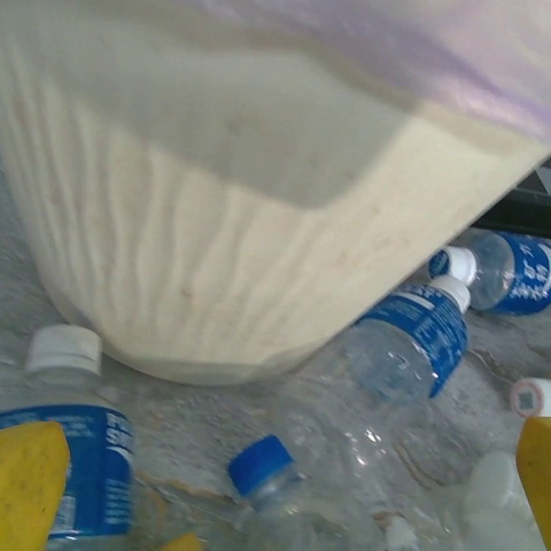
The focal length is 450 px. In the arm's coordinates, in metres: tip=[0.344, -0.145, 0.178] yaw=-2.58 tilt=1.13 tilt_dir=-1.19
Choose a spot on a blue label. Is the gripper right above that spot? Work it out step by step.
Blue label: at (95, 502)
Where the gripper would land: (173, 539)
Error right in the picture ≈ -0.038 m
Error up in the picture ≈ 0.004 m
Picture right, in the arm's axes = (cos(yaw), sin(yaw)) = (cos(-2.58), sin(-2.58)) = (-0.846, -0.533)
Picture up, in the arm's axes = (-sin(yaw), cos(yaw)) = (0.533, -0.846)
Move = error right × picture right + error up × picture up = -0.038 × (-0.846, -0.533) + 0.004 × (0.533, -0.846) = (0.034, 0.017) m
Target = tip + move = (0.344, -0.145) + (0.034, 0.017) = (0.378, -0.128) m
Length of the move = √(0.034² + 0.017²) = 0.038 m
Lined up (within 0.02 m)? 0.038 ≥ 0.02, so no
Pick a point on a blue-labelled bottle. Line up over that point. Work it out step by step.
Blue-labelled bottle: at (62, 366)
Where the gripper would land: (173, 539)
Error right in the picture ≈ -0.065 m
Error up in the picture ≈ 0.058 m
Picture right, in the arm's axes = (cos(yaw), sin(yaw)) = (cos(-2.58), sin(-2.58)) = (-0.846, -0.533)
Picture up, in the arm's axes = (-sin(yaw), cos(yaw)) = (0.533, -0.846)
Move = error right × picture right + error up × picture up = -0.065 × (-0.846, -0.533) + 0.058 × (0.533, -0.846) = (0.086, -0.014) m
Target = tip + move = (0.344, -0.145) + (0.086, -0.014) = (0.430, -0.159) m
Length of the move = √(0.086² + (-0.014)²) = 0.087 m
Lined up already (within 0.02 m)? 0.087 ≥ 0.02, so no
